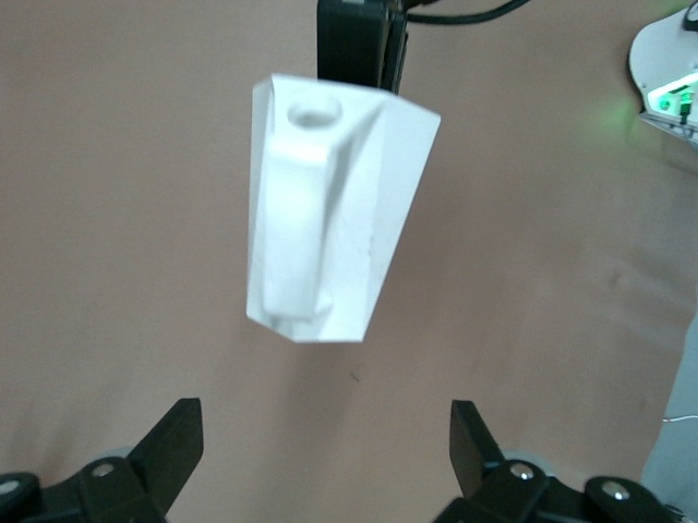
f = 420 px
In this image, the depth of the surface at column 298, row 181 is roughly 0.180 meters.
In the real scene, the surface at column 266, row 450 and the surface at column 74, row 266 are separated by 0.364 meters, point to point.
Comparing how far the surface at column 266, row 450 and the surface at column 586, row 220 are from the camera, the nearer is the surface at column 266, row 450.
